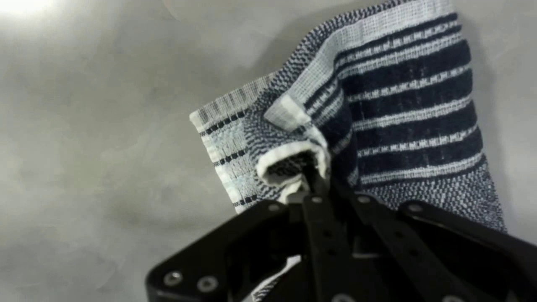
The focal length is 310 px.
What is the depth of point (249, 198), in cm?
20.6
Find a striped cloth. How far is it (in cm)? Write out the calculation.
Location: (361, 112)
Opposite edges: (214, 163), (475, 110)
Size in pixels = √((475 - 214)² + (163 - 110)²) = 266 px
True size ≈ 17.4 cm
Depth = focal length × true size / size in pixels = 310 × 17.4 / 266 = 20.3 cm
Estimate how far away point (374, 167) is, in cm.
19.7
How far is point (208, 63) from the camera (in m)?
0.24
